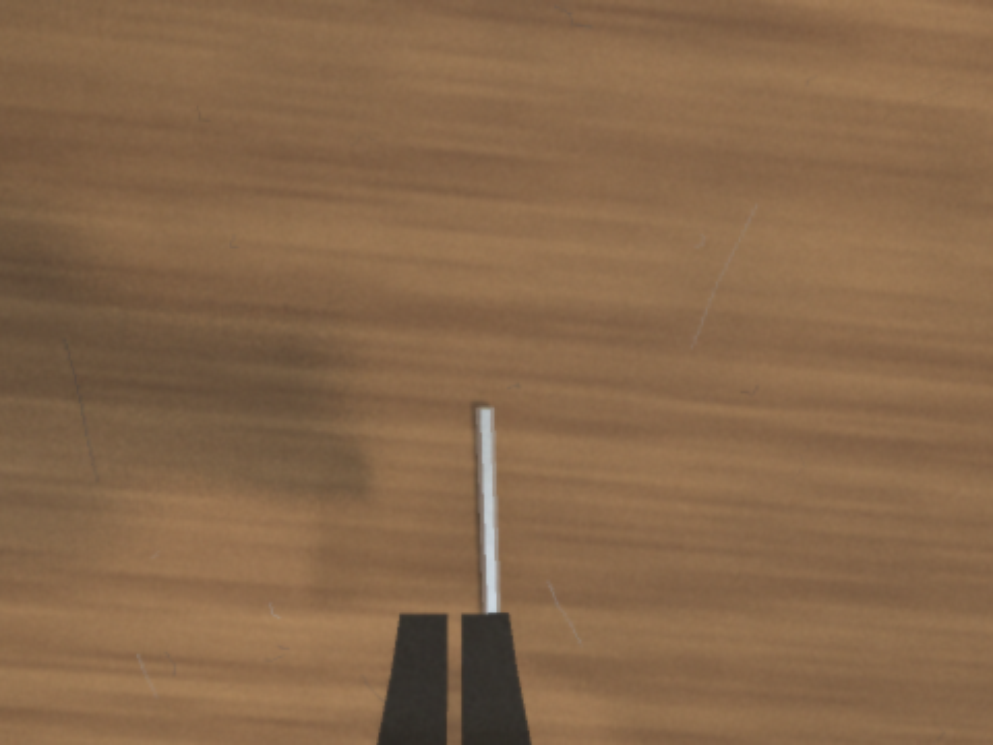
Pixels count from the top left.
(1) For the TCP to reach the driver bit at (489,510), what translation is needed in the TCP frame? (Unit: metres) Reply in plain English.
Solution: To get to the driver bit at (489,510): 0.007m right, 0.000m up and 0.038m forward.
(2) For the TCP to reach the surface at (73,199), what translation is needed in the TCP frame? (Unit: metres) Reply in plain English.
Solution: To get to the surface at (73,199): 0.073m left, 0.060m up and 0.051m forward.
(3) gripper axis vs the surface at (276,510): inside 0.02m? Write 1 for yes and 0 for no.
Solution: 0
